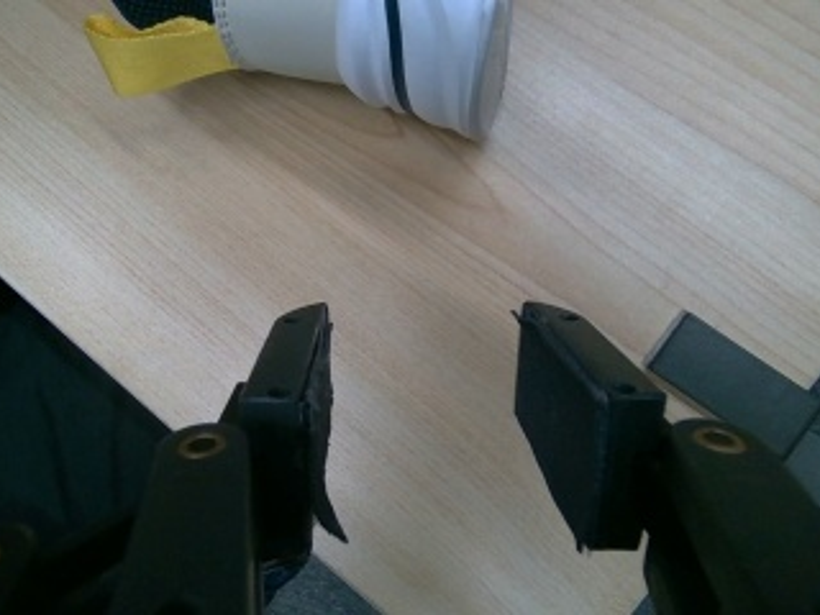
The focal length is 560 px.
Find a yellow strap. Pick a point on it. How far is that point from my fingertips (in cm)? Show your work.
Where the fingertips would meet: pixel (422, 339), depth ≈ 11.2 cm
Yellow strap: pixel (170, 55), depth ≈ 14.6 cm
Forward = object depth − fingertip depth = 14.6 − 11.2 = 3.4 cm
Right of the fingertips ≈ -6.4 cm
Down from the fingertips ≈ -7.3 cm
Total distance = √(forward² + right² + down²) = √(3.4² + (-6.4)² + (-7.3)²) = 10.3 cm
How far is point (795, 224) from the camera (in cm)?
16.5
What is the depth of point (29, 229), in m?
0.188
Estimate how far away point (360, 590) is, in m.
0.169
